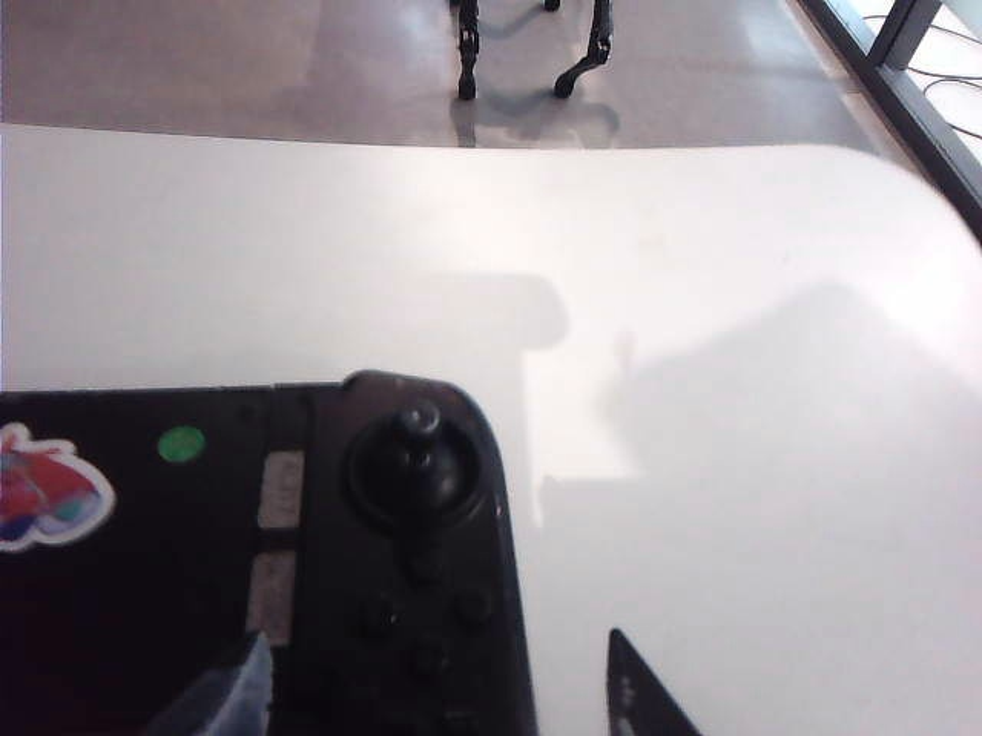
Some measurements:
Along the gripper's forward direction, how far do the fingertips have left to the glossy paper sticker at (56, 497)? 5.1 centimetres forward.
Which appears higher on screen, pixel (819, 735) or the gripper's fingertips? The gripper's fingertips are higher in the frame.
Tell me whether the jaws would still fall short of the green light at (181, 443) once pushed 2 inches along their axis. Yep.
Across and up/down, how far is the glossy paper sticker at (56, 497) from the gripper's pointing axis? Move the gripper 8.9 centimetres left and 2.3 centimetres down.
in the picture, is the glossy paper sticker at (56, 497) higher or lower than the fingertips The glossy paper sticker at (56, 497) is higher in the picture.
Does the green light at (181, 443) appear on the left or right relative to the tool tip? Going by the photo, left.
